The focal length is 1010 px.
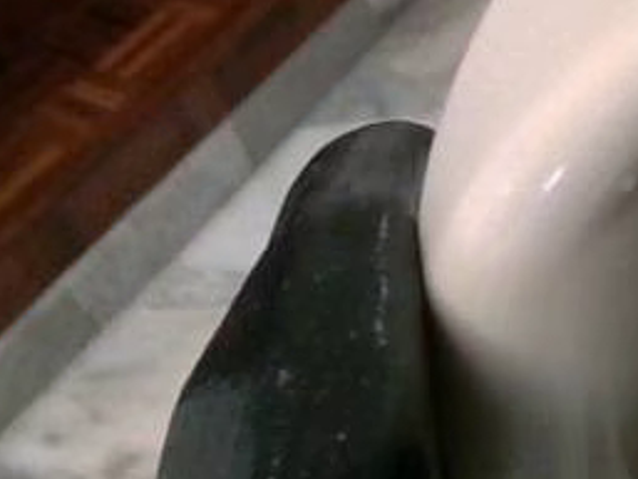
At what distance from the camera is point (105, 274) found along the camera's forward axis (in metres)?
1.165

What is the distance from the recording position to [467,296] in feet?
0.210

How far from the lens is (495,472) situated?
7.4 centimetres

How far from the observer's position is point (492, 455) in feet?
0.239

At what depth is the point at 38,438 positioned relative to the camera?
3.630 feet
